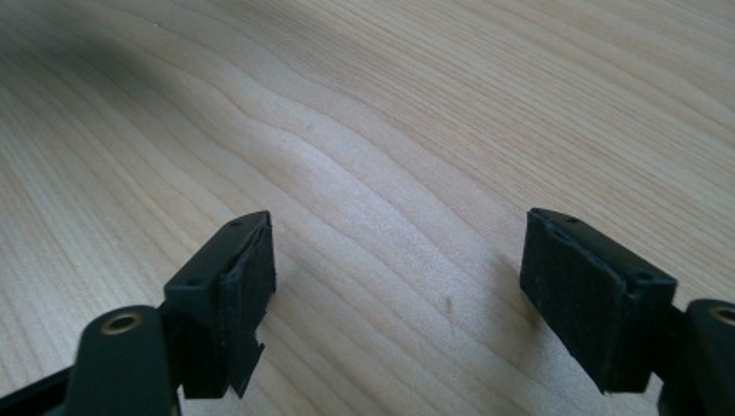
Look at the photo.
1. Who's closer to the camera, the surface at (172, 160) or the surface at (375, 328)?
The surface at (375, 328).
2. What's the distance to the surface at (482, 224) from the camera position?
Approximately 11.4 centimeters.
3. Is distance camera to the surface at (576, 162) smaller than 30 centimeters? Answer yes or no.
Yes.
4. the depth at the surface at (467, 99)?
Approximately 14.0 centimeters.
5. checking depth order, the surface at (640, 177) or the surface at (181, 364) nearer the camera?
The surface at (181, 364).
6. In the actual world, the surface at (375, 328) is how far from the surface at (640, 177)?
Approximately 10.0 centimeters.
